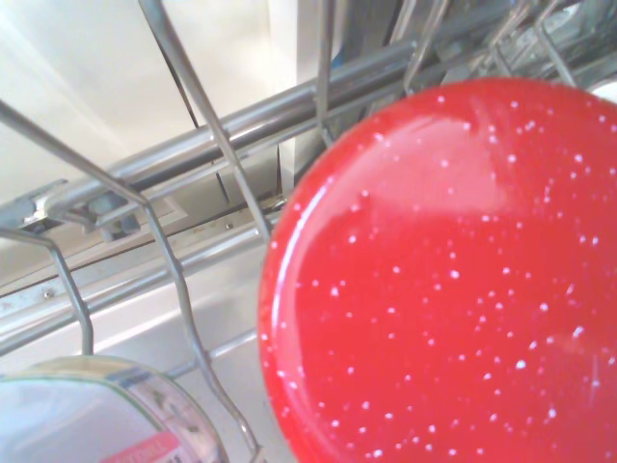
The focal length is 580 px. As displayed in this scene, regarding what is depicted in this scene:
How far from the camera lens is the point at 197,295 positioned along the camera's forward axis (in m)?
0.515

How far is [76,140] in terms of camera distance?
0.348m

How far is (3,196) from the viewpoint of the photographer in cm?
38.0

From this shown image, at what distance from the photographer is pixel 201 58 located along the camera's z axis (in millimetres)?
314

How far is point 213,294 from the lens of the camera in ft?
1.695

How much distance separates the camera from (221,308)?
1.682 ft
